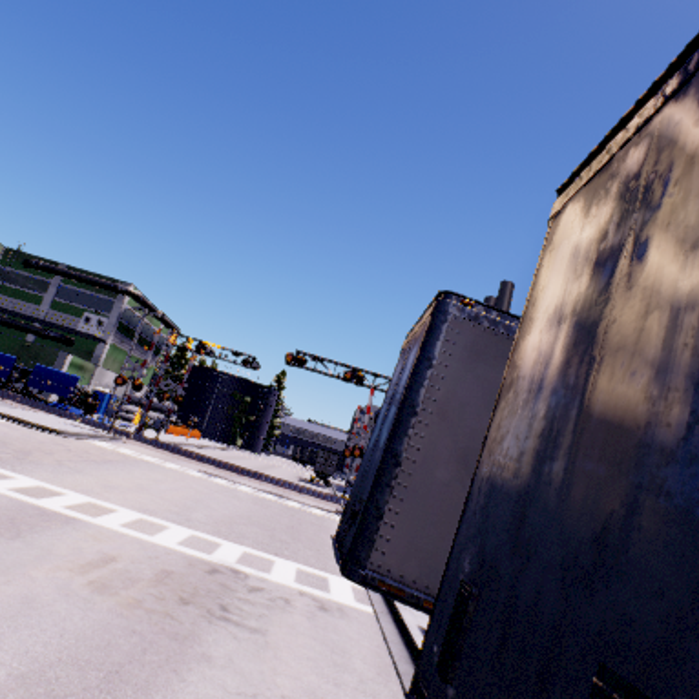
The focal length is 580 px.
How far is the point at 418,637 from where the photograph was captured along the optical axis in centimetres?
1107

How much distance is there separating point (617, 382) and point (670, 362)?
29 cm

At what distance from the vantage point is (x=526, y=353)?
3.05m

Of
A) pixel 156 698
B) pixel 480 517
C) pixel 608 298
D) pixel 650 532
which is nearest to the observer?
pixel 650 532

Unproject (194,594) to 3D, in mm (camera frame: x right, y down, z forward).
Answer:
(-2644, 4051, 10388)

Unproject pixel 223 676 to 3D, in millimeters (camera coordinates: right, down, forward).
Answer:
(-1518, 3821, 7458)

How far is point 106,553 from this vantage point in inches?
436

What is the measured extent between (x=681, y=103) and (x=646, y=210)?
17.8 inches

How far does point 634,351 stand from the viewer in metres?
1.89

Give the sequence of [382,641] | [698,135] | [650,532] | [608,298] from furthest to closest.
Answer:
1. [382,641]
2. [608,298]
3. [698,135]
4. [650,532]

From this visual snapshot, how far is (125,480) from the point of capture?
69.9 feet

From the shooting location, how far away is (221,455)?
6420cm

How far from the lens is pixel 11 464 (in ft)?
56.6

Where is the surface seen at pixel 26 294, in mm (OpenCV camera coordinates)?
(-37629, -6579, 66189)

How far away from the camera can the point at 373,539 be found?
5527 mm

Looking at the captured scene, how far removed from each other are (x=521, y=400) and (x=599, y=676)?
1.47 metres

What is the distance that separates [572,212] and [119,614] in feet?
26.3

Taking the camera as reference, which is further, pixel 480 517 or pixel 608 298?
pixel 480 517

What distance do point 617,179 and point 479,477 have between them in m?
1.59

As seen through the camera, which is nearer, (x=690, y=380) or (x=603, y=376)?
(x=690, y=380)

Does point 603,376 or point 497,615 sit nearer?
point 603,376

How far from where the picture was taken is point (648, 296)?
191cm

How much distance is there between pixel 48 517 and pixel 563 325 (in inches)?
496
